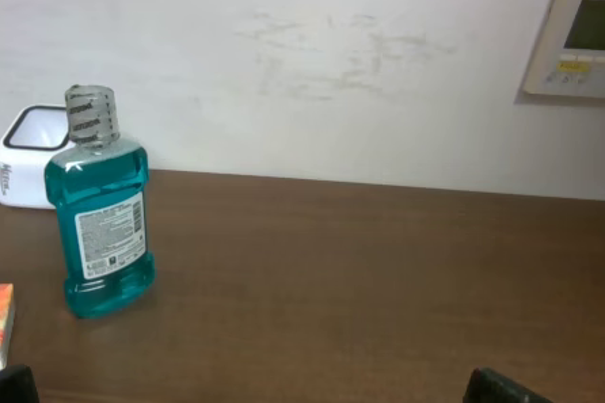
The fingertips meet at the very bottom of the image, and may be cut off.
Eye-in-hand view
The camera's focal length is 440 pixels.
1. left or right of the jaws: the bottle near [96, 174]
It's left for the bottle near [96, 174].
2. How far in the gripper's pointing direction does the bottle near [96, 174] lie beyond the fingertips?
Still 22.0 centimetres.
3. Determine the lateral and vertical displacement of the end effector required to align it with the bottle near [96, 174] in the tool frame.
It's 10.6 centimetres to the left and 2.2 centimetres down.
